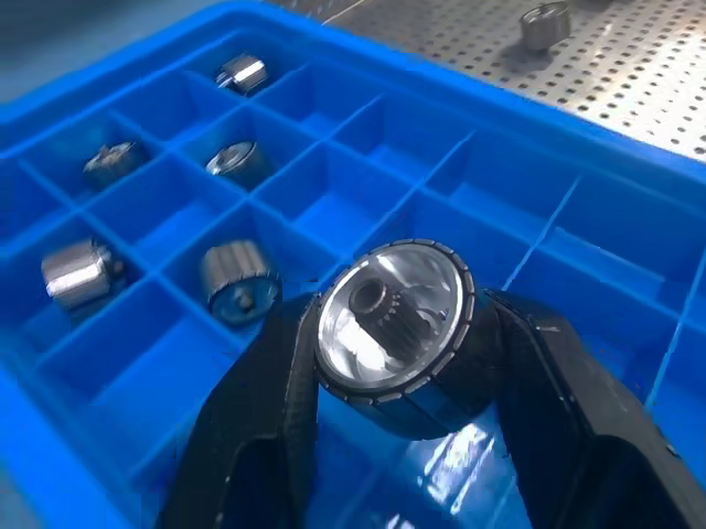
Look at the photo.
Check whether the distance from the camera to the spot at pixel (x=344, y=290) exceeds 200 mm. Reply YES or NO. NO
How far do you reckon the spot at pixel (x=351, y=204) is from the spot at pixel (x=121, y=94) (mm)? 140 mm
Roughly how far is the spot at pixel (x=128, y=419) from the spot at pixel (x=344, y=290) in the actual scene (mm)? 124 mm
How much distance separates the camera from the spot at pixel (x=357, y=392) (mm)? 83 mm
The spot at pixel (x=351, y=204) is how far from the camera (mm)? 229 mm
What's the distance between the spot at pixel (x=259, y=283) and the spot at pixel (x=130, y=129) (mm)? 127 mm
